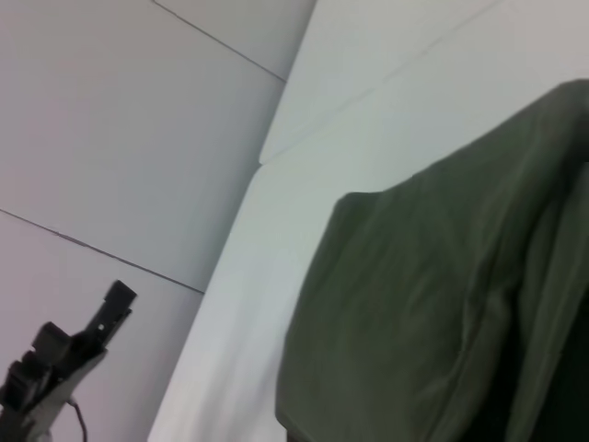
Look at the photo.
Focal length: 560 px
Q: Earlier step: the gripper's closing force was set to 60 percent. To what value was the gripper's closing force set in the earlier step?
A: 60 percent.
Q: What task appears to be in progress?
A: Apparently handling a piece of fabric.
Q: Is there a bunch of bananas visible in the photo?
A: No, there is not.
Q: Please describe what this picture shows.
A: A dark green piece of fabric lies on a plain white surface beside a pale grey area with thin dark seams, while a black mechanical part is visible at the lower left.
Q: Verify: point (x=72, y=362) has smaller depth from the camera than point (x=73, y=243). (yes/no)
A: Yes.
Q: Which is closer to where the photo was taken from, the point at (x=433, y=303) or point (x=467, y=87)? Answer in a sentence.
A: Of the point at (x=433, y=303) and point (x=467, y=87), the shallower in depth is the point at (x=433, y=303).
